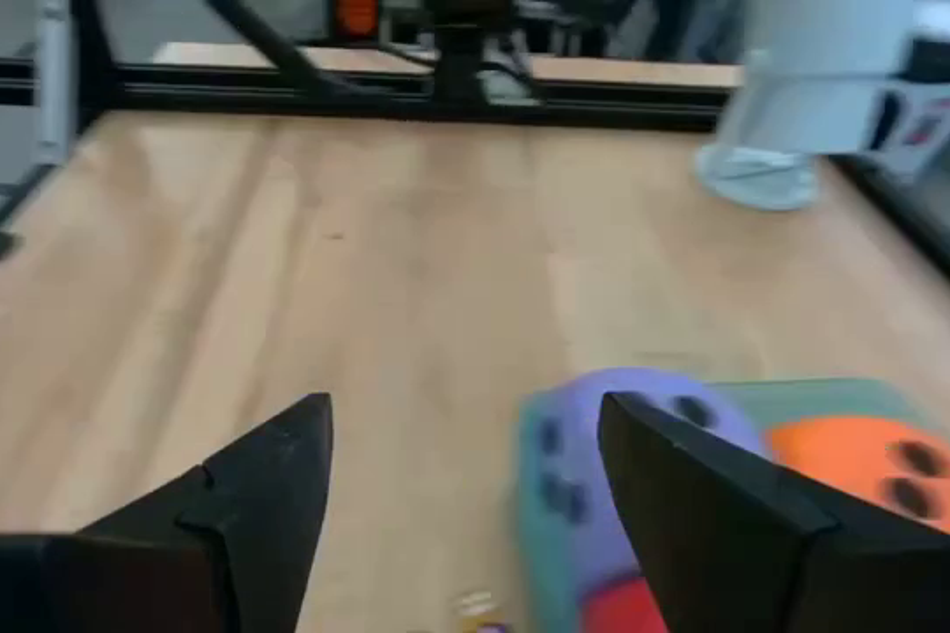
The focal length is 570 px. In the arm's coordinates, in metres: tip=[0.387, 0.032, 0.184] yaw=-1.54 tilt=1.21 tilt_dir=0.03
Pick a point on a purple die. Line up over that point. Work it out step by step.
Purple die: at (576, 486)
Going straight down, the gripper lands: below the picture
Gap right in the picture ≈ 0.054 m
Gap up in the picture ≈ 0.049 m
Picture right, in the arm's axes = (cos(yaw), sin(yaw)) = (cos(-1.54), sin(-1.54)) = (0.031, -1.000)
Picture up, in the arm's axes = (-sin(yaw), cos(yaw)) = (1.000, 0.031)
Move = gap right * picture right + gap up * picture up = 0.054 * (0.031, -1.000) + 0.049 * (1.000, 0.031) = (0.051, -0.052) m
New position = tip + move = (0.387, 0.032) + (0.051, -0.052) = (0.438, -0.020) m
Length of the move = sqrt(0.051^2 + (-0.052)^2) = 0.073 m
Lined up before the move (within 0.02 m)? 0.073 >= 0.02, so no
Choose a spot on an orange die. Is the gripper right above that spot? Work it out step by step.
Orange die: at (869, 456)
Going straight down, the gripper lands: below the picture
Gap right in the picture ≈ 0.168 m
Gap up in the picture ≈ 0.059 m
Picture right, in the arm's axes = (cos(yaw), sin(yaw)) = (cos(-1.54), sin(-1.54)) = (0.031, -1.000)
Picture up, in the arm's axes = (-sin(yaw), cos(yaw)) = (1.000, 0.031)
Move = gap right * picture right + gap up * picture up = 0.168 * (0.031, -1.000) + 0.059 * (1.000, 0.031) = (0.064, -0.166) m
New position = tip + move = (0.387, 0.032) + (0.064, -0.166) = (0.451, -0.134) m
Length of the move = sqrt(0.064^2 + (-0.166)^2) = 0.178 m
Lined up (within 0.02 m)? 0.178 >= 0.02, so no
